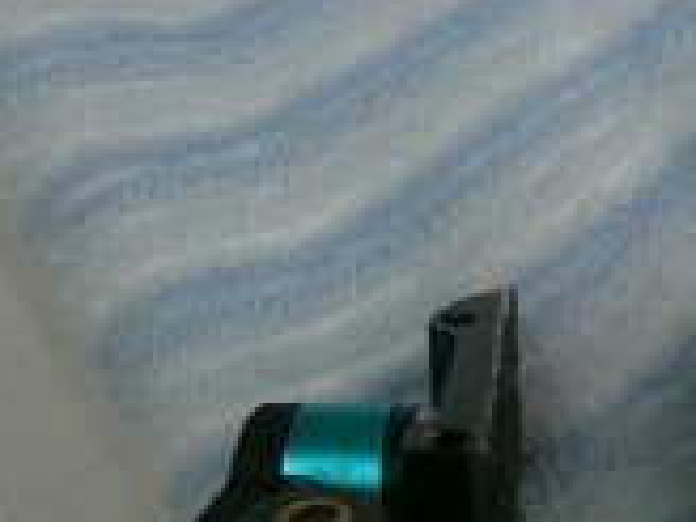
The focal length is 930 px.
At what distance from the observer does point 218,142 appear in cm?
13.1

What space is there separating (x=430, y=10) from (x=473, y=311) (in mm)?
71

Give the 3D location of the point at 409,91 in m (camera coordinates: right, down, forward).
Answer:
(0.009, -0.024, 0.137)

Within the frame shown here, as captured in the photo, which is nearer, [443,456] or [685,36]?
[443,456]

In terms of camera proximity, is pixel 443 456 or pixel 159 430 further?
pixel 159 430

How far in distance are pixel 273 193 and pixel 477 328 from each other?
45 millimetres

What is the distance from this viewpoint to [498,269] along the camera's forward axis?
112 millimetres

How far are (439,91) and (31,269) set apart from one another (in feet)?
0.20

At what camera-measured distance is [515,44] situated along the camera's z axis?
13.9cm

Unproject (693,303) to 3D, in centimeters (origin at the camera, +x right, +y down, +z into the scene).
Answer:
(4.0, 0.5, 10.2)

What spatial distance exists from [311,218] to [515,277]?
0.090 feet

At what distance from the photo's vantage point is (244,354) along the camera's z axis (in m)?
0.11

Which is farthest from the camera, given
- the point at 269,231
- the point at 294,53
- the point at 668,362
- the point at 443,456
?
the point at 294,53

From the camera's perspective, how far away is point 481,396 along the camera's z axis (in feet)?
0.25

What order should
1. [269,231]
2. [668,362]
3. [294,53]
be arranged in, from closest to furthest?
[668,362] → [269,231] → [294,53]

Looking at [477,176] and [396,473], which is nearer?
[396,473]

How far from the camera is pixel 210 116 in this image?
0.14 metres

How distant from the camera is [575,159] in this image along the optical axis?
12.2 centimetres

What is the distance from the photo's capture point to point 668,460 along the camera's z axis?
9.2 cm

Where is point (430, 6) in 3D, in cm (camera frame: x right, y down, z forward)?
(1.3, -4.0, 14.8)

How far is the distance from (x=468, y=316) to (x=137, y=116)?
0.212ft

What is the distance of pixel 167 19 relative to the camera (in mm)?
149
